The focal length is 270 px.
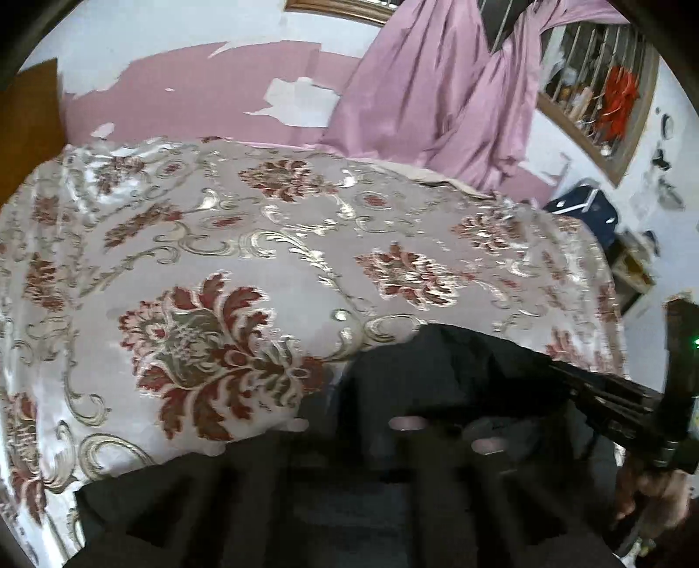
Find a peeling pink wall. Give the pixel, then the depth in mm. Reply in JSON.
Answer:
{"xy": [197, 101], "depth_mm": 561}

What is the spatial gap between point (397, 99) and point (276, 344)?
792mm

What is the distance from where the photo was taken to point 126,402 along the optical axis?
147mm

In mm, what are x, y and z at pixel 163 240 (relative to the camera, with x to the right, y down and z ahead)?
(-222, -78, 268)

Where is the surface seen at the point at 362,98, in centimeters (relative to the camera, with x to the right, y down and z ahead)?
(5.3, -61.4, 63.4)

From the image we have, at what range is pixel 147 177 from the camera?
408mm

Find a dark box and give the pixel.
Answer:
(586, 206)

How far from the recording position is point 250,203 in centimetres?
39.5

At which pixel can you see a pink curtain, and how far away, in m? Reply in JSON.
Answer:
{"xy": [437, 88], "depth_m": 0.583}

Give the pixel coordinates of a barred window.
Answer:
[603,88]

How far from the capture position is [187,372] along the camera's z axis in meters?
0.186

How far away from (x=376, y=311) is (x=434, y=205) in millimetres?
436

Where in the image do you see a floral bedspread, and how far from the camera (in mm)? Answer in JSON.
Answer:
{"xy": [219, 262], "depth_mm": 260}

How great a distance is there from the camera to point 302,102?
641mm

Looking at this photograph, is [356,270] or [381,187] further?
[381,187]

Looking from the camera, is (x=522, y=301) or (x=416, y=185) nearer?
(x=522, y=301)

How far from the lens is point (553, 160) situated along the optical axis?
0.795 m

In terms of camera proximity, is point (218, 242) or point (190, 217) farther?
point (190, 217)

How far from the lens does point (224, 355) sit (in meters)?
0.206

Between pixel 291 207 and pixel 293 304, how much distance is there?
231 mm

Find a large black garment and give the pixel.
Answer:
(437, 380)

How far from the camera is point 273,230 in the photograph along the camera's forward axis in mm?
338

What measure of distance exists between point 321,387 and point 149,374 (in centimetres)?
14.5
